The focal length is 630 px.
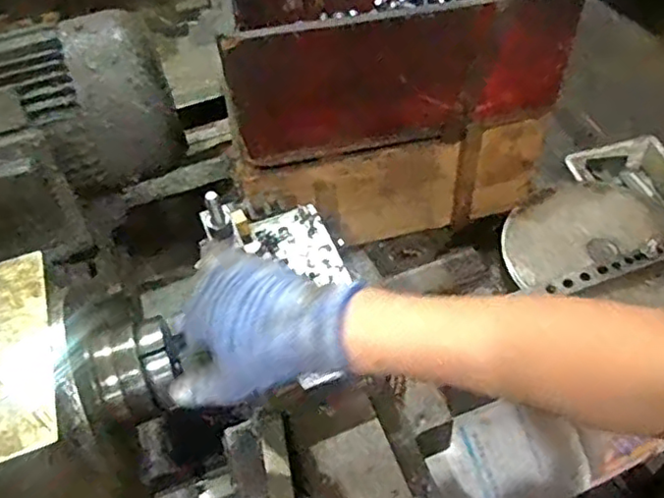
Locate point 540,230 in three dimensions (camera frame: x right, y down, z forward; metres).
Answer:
(0.210, -0.019, 0.634)

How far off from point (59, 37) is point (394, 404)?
19.64 inches

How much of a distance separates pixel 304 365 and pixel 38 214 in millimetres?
381

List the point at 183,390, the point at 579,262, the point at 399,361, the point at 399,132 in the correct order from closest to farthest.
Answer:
the point at 399,361 < the point at 183,390 < the point at 579,262 < the point at 399,132

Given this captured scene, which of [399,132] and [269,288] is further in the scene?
[399,132]

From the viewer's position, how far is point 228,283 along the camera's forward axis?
403mm

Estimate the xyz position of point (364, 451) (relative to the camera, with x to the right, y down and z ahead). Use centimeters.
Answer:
(2.6, 15.4, 48.8)

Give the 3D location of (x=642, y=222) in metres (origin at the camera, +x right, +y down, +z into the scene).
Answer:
(0.313, -0.027, 0.632)

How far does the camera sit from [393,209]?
764mm

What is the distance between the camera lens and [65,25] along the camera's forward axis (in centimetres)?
65.8

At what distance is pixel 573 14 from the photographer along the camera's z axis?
61.1cm

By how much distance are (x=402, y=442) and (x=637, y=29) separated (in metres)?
2.060

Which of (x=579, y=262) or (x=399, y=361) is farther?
(x=579, y=262)

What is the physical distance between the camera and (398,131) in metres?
0.681

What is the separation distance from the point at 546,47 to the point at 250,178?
13.32 inches

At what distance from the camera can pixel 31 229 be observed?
631 millimetres

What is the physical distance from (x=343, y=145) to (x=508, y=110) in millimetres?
186

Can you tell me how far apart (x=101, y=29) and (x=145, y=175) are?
160mm

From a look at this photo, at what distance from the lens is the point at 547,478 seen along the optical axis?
2.022 feet

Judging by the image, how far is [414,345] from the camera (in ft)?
1.182

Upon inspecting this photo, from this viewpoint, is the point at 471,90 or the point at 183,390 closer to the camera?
the point at 183,390

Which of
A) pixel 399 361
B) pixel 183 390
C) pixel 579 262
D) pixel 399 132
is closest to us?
pixel 399 361

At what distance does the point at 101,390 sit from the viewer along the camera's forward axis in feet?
1.464
